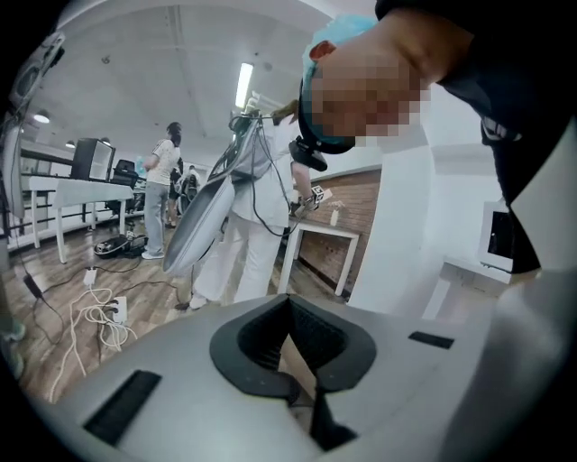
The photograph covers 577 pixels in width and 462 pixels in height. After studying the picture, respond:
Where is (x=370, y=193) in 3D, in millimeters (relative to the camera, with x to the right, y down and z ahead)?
(890, -377, 1288)

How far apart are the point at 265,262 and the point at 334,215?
117.2cm

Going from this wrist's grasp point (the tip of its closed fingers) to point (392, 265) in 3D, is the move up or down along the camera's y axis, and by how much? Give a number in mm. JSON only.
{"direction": "down", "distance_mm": 214}

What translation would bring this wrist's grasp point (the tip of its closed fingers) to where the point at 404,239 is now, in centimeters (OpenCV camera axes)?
(80.7, 2.0, 66.4)

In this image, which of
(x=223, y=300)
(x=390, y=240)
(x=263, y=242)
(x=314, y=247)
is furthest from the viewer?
(x=314, y=247)

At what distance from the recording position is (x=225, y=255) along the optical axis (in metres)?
0.78

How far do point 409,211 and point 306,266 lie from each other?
1.73 m

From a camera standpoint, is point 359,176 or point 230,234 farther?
point 359,176

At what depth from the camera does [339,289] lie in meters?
1.43

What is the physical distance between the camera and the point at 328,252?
178.2 cm

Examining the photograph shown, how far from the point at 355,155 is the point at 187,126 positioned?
6.10 m

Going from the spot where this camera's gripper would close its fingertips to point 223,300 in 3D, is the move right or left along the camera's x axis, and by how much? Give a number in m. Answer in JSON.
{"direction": "left", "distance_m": 0.536}

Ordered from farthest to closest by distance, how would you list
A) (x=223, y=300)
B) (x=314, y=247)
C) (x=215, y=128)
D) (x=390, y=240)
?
(x=215, y=128)
(x=314, y=247)
(x=223, y=300)
(x=390, y=240)

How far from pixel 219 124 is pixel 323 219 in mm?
4894

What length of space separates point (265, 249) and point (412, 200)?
104.0 cm

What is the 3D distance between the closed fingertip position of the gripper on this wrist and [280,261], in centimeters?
222.1

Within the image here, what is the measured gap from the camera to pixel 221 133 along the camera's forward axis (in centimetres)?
441.8

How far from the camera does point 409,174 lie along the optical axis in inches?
29.84

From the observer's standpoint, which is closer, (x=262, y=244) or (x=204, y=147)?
(x=262, y=244)

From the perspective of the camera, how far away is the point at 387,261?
0.87 m

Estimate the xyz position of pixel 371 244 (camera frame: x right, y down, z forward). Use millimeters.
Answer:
(703, 125, 1019)

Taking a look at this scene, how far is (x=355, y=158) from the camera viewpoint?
1355 mm

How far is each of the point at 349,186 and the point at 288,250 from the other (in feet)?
3.83

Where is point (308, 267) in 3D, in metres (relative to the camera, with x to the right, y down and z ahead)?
(0.351, 0.624, 2.142)

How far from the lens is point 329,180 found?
197.1cm

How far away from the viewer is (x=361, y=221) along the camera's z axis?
1383mm

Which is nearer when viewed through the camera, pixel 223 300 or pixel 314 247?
pixel 223 300
